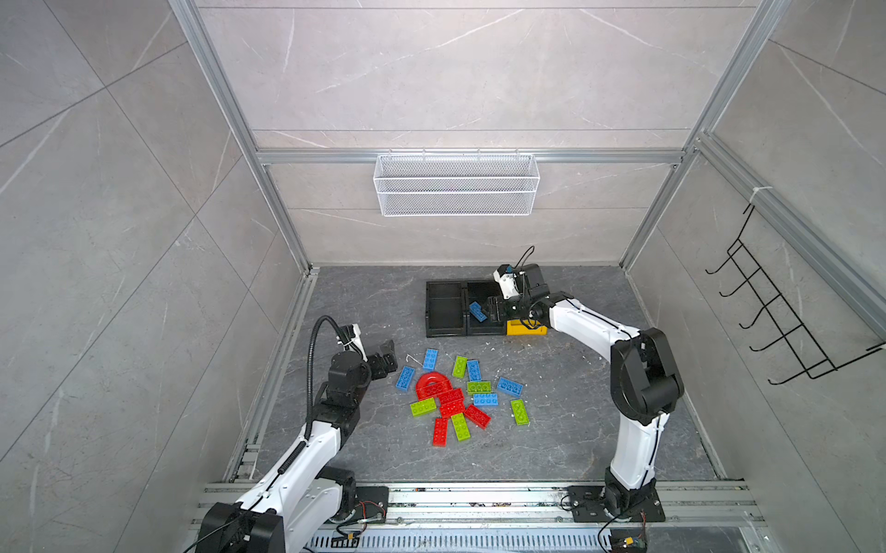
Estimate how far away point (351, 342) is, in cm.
72.3
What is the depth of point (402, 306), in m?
1.116
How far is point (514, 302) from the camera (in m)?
0.835
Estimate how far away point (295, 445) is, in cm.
53.8
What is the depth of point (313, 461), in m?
0.522
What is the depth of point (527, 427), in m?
0.866
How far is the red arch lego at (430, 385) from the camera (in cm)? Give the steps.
True size: about 9.5 cm
Endpoints: (415, 393), (446, 377)
Size in the image = sqrt((446 - 415)^2 + (393 - 377)^2) = 35 px
Focal length: about 340 px
Distance = focal length * true size / size in the image = 340 * 9.5 / 35 = 92.3 cm
